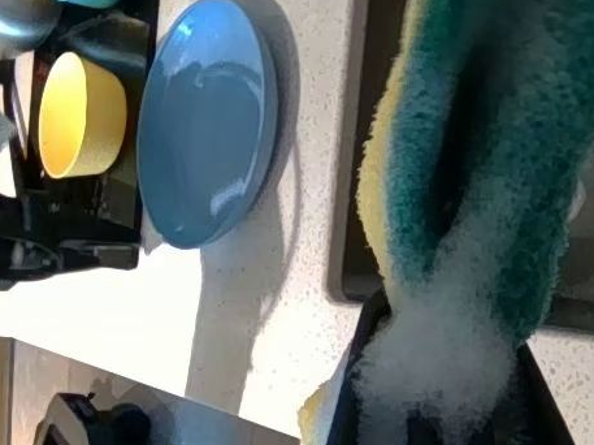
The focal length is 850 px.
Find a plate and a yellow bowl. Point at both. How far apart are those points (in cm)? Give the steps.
Plate: pixel (209, 109), depth: about 71.5 cm
Yellow bowl: pixel (82, 103), depth: about 79.7 cm
Gap in the image plane: about 13.7 cm
Depth gap = 79.7 - 71.5 = 8.2 cm
Straight-line distance = sqrt(gap in the image plane^2 + depth gap^2) = sqrt(13.7^2 + 8.2^2) = 16.0 cm
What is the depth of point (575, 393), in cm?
43.5
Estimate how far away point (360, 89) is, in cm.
58.2
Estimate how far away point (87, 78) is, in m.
0.805
